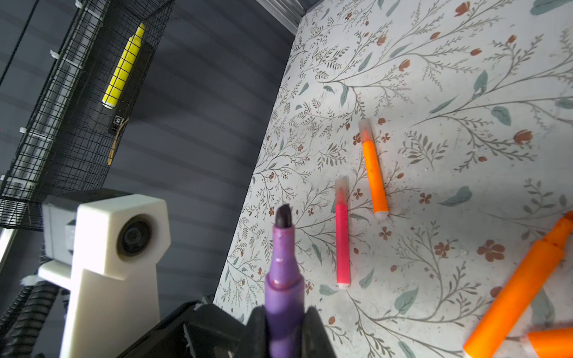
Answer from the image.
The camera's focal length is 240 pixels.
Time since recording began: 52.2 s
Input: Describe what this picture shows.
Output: A gripper holds a purple marker with a dark tip over a pale, leafy-patterned surface where orange and pink-red pens are lying, with a black wire basket off to the side.
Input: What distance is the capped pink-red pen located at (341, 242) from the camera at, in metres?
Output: 0.294 metres
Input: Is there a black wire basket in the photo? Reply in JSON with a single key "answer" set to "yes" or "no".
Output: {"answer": "yes"}
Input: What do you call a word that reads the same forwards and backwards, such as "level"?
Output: A word that reads the same in both directions is called a palindrome.
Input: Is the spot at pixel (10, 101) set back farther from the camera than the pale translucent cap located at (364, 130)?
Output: yep
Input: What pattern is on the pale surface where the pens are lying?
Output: Leaves, stems and small flowers
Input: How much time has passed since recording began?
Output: 52.2 seconds have passed since recording began.
